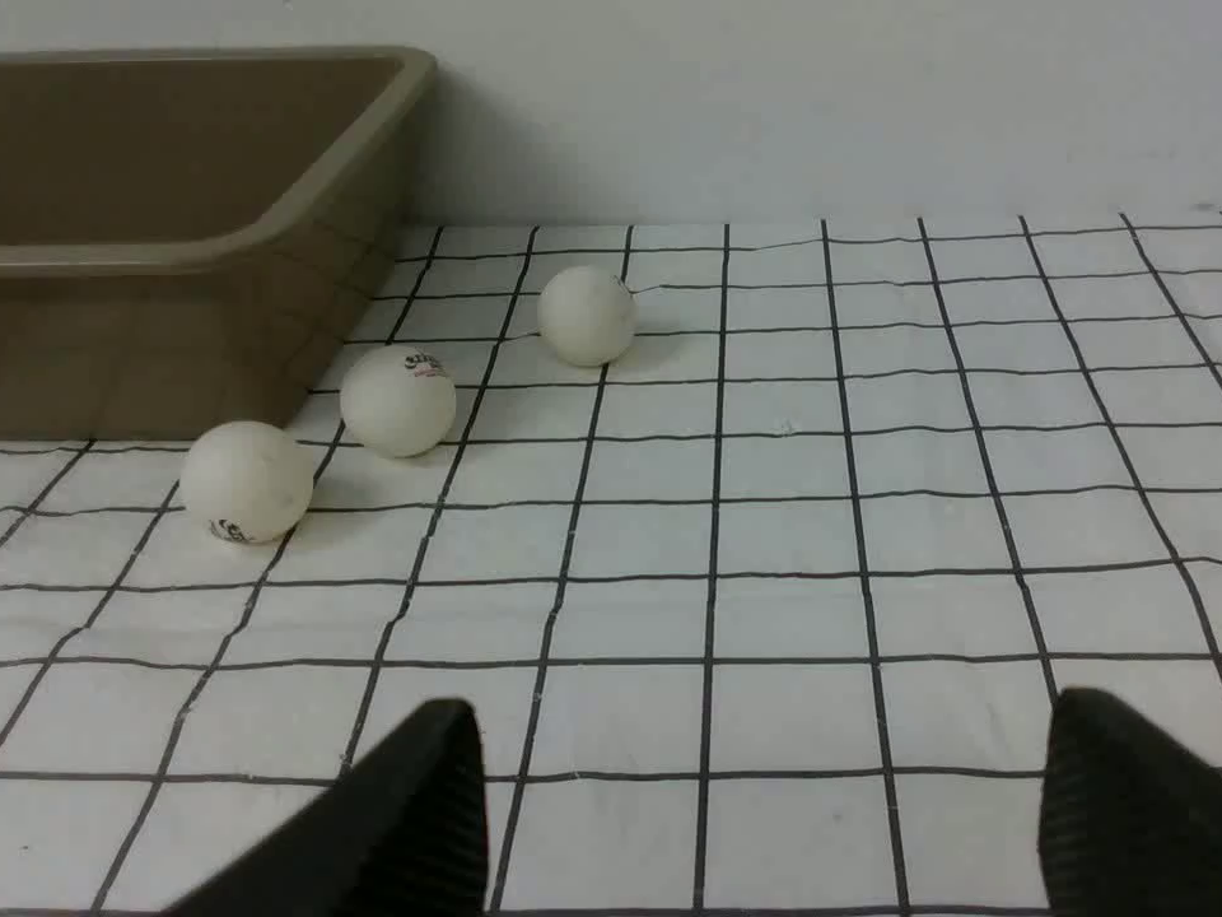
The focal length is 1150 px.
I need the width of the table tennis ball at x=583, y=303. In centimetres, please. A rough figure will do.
4 cm.

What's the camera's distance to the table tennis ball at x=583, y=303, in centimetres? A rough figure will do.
45 cm.

